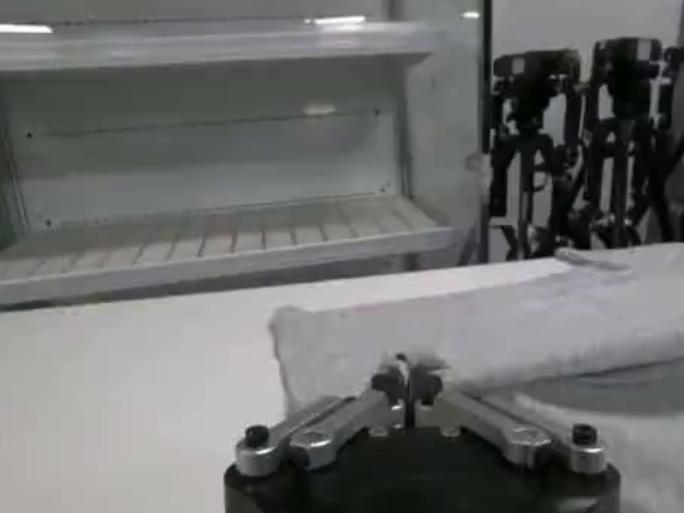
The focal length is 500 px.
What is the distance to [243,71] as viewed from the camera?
117.9 centimetres

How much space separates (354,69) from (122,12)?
0.54 metres

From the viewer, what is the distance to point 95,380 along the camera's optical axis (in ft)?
1.33

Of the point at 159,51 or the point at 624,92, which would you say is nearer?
the point at 159,51

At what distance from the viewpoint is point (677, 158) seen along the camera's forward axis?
4.191 feet

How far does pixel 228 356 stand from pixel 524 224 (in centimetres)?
83.7

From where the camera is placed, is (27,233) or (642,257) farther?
(27,233)

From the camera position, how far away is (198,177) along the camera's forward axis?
1232 millimetres

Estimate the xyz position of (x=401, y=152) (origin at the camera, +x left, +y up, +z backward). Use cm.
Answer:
(-15.3, 26.5, -125.8)

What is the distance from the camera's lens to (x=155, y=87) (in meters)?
1.16

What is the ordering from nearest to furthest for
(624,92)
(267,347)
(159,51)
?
(267,347) → (159,51) → (624,92)

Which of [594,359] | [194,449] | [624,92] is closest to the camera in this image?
[194,449]

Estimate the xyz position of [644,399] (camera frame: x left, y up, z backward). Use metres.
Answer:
(-0.210, -0.100, -0.328)

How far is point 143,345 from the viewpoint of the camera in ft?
1.51

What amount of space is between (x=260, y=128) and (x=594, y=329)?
3.220 feet

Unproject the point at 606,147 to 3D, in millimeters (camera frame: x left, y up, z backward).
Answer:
(-603, 248, -1086)

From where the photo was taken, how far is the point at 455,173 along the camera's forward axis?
0.94 meters

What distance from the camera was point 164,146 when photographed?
119.9 cm

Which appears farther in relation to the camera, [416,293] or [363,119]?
[363,119]

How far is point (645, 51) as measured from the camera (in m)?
1.10

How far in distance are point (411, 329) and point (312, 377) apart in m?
0.11

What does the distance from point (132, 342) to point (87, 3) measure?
98.8cm

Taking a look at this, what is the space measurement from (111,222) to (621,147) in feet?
4.03
